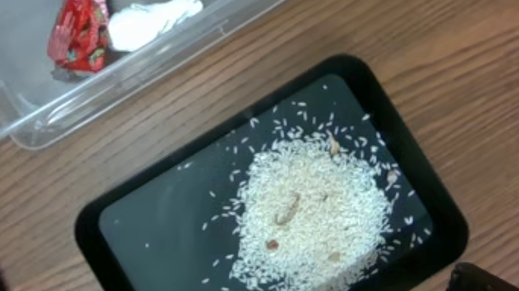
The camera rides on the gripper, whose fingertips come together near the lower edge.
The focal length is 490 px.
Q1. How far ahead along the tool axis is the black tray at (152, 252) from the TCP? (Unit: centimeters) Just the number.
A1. 26.0

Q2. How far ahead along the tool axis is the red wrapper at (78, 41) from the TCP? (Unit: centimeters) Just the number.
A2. 31.2

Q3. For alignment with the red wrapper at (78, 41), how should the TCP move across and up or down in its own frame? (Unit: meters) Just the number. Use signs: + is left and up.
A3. [0.106, -0.045]

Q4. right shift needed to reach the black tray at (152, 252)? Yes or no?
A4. no

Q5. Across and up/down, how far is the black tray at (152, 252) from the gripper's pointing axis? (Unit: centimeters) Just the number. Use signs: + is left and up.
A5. [4.8, -21.6]

